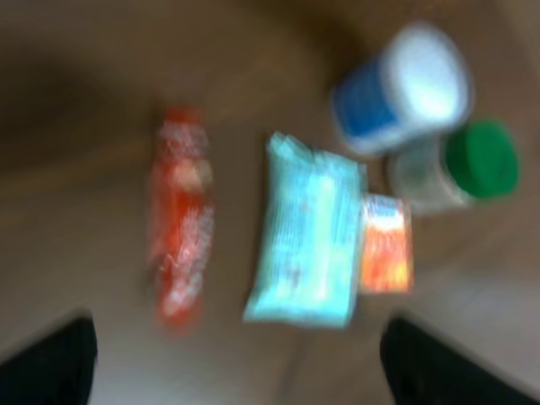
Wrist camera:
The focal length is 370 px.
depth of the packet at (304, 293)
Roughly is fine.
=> 28 centimeters
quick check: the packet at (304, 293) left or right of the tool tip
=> right
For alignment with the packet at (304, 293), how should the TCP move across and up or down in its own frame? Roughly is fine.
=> 5 centimeters right, then 11 centimeters down
